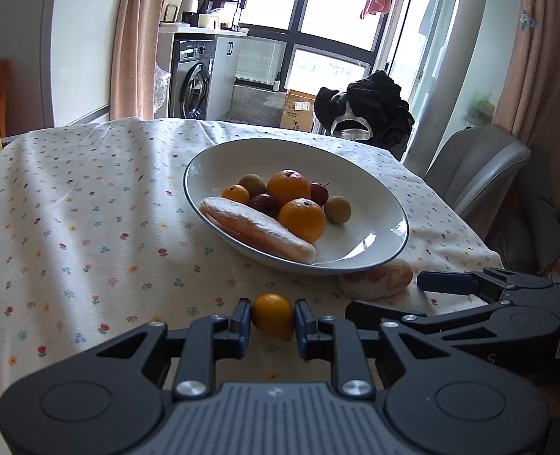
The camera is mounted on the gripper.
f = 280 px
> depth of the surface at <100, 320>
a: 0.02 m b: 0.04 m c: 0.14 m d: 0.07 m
c
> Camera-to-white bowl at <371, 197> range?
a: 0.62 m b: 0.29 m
b
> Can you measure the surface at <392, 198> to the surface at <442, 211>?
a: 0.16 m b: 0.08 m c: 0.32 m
a
